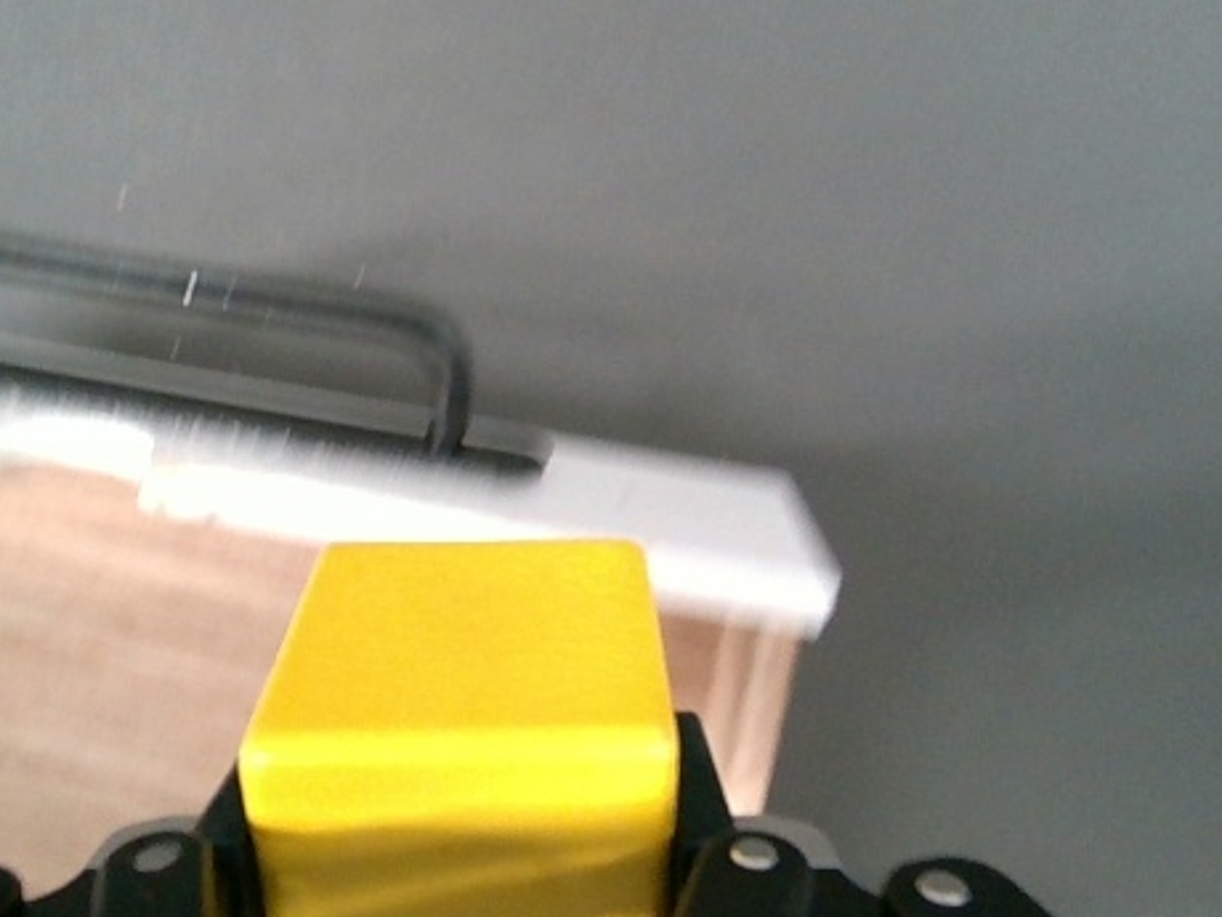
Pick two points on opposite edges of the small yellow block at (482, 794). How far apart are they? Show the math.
True size ~ 4.8 cm
Edges: (245, 794), (673, 794)
Size in the image = 673 - 245 = 428 px
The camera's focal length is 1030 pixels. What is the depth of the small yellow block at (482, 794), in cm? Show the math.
Distance = focal length * true size / size in the image = 1030 * 4.8 / 428 = 11.6 cm
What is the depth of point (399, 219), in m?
0.37
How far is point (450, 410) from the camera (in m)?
0.23
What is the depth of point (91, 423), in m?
0.22
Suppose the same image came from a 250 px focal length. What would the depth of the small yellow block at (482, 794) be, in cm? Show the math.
Distance = focal length * true size / size in the image = 250 * 4.8 / 428 = 2.8 cm
